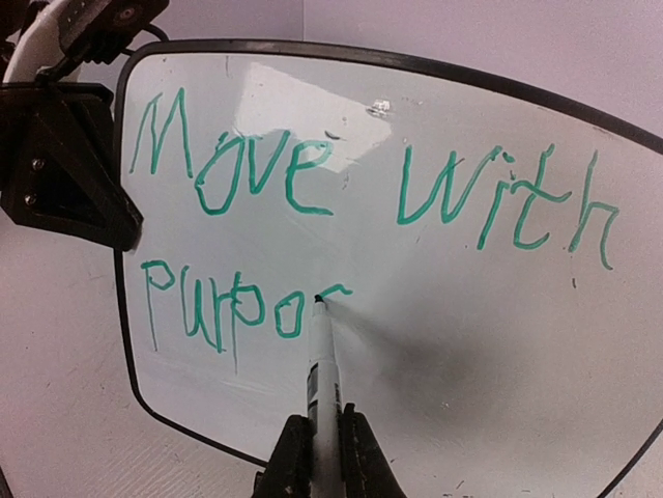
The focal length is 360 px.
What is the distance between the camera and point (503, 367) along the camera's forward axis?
123 millimetres

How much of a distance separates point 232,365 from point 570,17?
0.551 metres

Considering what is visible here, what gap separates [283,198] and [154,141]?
6.2cm

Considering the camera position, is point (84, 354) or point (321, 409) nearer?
point (321, 409)

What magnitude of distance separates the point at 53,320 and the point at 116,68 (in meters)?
0.418

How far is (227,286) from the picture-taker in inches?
5.68

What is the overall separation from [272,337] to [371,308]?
0.045m

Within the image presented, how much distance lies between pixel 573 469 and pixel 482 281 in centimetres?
12.6

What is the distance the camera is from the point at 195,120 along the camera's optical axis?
125 millimetres

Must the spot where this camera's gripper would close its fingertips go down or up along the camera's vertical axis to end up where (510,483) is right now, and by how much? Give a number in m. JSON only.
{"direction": "down", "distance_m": 0.069}

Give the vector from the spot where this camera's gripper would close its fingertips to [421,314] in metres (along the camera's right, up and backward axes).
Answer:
(0.033, 0.028, -0.032)

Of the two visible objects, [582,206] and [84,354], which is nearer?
[582,206]

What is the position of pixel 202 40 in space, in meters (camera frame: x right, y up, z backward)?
(-0.046, 0.080, -0.115)

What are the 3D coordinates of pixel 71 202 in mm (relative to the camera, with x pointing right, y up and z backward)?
(-124, 23, -145)

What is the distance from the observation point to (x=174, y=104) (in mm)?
125

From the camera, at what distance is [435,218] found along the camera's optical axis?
0.375ft

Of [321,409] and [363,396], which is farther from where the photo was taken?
[363,396]

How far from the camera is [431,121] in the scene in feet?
0.346

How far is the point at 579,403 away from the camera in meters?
0.118

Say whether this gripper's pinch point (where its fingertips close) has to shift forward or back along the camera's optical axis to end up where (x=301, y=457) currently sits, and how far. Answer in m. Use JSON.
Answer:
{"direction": "back", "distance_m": 0.020}

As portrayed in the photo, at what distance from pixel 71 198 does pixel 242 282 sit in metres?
0.099

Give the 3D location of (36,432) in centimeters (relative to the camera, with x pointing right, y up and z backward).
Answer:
(-22.4, -14.2, -19.1)

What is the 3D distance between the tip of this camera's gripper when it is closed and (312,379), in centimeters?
1.6

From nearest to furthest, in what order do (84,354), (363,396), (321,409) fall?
(321,409) < (363,396) < (84,354)

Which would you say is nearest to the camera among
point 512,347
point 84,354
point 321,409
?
point 321,409

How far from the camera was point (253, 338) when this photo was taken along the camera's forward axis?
0.489 feet

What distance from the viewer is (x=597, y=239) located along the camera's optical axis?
0.100 m
